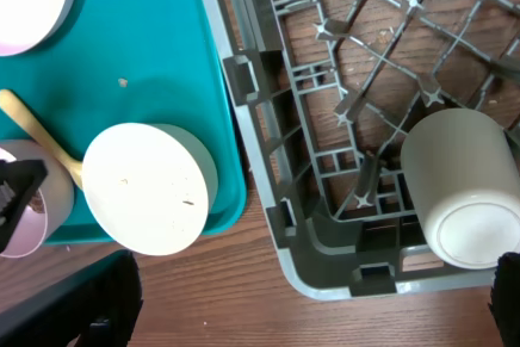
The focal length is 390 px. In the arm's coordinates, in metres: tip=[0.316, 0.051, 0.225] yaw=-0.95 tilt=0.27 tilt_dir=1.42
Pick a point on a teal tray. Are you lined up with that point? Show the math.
Teal tray: at (134, 37)
Where the gripper would land: (371, 110)
Gap right in the image ≈ -0.212 m
Gap up in the image ≈ 0.054 m
Image right, in the arm's axes = (cos(yaw), sin(yaw)) = (cos(-0.95), sin(-0.95)) = (0.582, -0.813)
Image up, in the arm's axes = (-sin(yaw), cos(yaw)) = (0.813, 0.582)
Move = gap right · image right + gap up · image up = -0.212 · (0.582, -0.813) + 0.054 · (0.813, 0.582) = (-0.079, 0.204) m
New position = tip + move = (0.316, 0.051) + (-0.079, 0.204) = (0.237, 0.255) m
Length of the move = √((-0.079)² + 0.204²) = 0.219 m
Lined up (within 0.02 m)? 0.219 ≥ 0.02, so no
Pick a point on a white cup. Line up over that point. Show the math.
White cup: at (459, 168)
Where the gripper would land: (371, 110)
Gap right in the image ≈ 0.056 m
Gap up in the image ≈ -0.015 m
Image right, in the arm's axes = (cos(yaw), sin(yaw)) = (cos(-0.95), sin(-0.95)) = (0.582, -0.813)
Image up, in the arm's axes = (-sin(yaw), cos(yaw)) = (0.813, 0.582)
Move = gap right · image right + gap up · image up = 0.056 · (0.582, -0.813) + (-0.015) · (0.813, 0.582) = (0.020, -0.054) m
New position = tip + move = (0.316, 0.051) + (0.020, -0.054) = (0.336, -0.003) m
Length of the move = √(0.020² + (-0.054)²) = 0.058 m
Lined up before moving (within 0.02 m)? 0.058 ≥ 0.02, so no
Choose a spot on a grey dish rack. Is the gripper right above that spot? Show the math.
Grey dish rack: at (344, 249)
Where the gripper would land: (371, 110)
Gap right in the image ≈ -0.013 m
Gap up in the image ≈ -0.097 m
Image right, in the arm's axes = (cos(yaw), sin(yaw)) = (cos(-0.95), sin(-0.95)) = (0.582, -0.813)
Image up, in the arm's axes = (-sin(yaw), cos(yaw)) = (0.813, 0.582)
Move = gap right · image right + gap up · image up = -0.013 · (0.582, -0.813) + (-0.097) · (0.813, 0.582) = (-0.086, -0.046) m
New position = tip + move = (0.316, 0.051) + (-0.086, -0.046) = (0.230, 0.005) m
Length of the move = √((-0.086)² + (-0.046)²) = 0.098 m
Lined up (within 0.02 m)? 0.098 ≥ 0.02, so no
